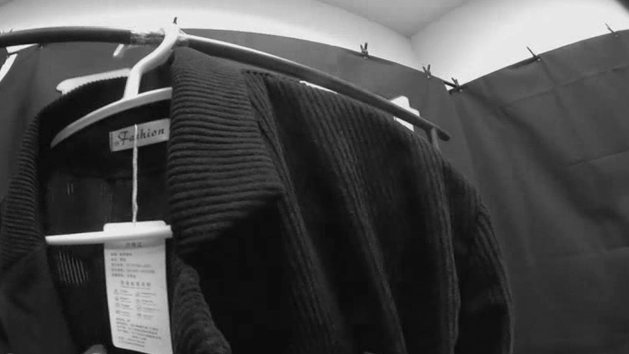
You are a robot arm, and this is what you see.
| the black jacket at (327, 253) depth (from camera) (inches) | 4.6 |
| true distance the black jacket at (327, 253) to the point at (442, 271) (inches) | 2.1 |
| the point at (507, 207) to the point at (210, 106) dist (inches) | 51.6 |
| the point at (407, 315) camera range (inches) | 4.5 |
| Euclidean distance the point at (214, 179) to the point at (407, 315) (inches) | 4.2 |
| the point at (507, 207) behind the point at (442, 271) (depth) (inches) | 37.3 |
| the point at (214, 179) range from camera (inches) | 3.8 |
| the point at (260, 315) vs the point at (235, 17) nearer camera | point at (260, 315) |
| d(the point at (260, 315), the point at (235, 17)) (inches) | 70.4 |
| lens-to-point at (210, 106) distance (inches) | 4.5 |
